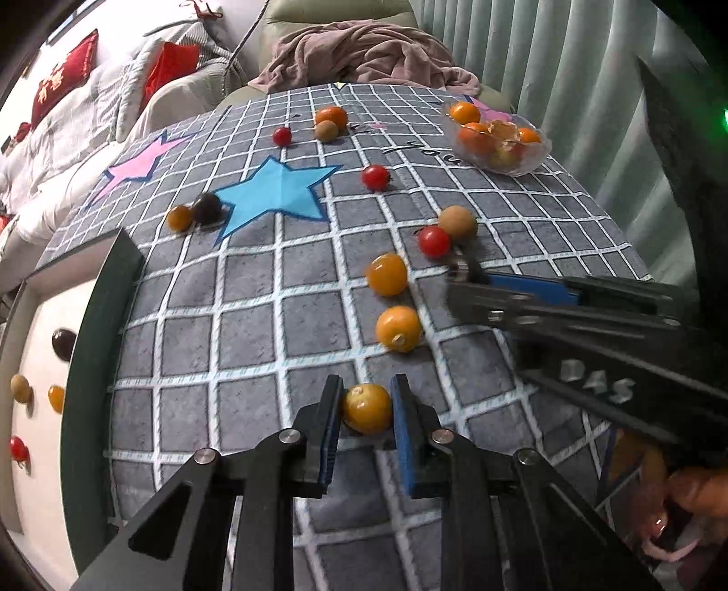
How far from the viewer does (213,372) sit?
129 mm

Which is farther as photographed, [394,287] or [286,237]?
[286,237]

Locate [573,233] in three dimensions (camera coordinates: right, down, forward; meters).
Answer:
(0.191, -0.072, 0.202)

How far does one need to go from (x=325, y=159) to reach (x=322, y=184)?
51mm

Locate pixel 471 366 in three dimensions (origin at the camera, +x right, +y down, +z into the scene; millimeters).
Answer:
(54, 28, 135)

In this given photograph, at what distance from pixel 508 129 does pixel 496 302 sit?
8.71 inches

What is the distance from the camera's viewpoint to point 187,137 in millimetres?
319

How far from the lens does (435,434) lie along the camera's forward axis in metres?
0.080

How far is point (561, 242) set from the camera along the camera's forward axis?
7.61 inches

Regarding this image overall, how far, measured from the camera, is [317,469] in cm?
6.9

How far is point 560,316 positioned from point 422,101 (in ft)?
1.584

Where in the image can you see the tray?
[40,341]

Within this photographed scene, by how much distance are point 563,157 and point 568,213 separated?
0.612 metres

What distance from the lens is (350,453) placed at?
0.113 meters

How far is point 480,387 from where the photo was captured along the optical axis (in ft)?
0.423

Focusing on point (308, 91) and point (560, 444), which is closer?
point (560, 444)

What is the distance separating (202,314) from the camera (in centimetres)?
14.7

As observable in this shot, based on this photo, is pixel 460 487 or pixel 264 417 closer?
pixel 460 487
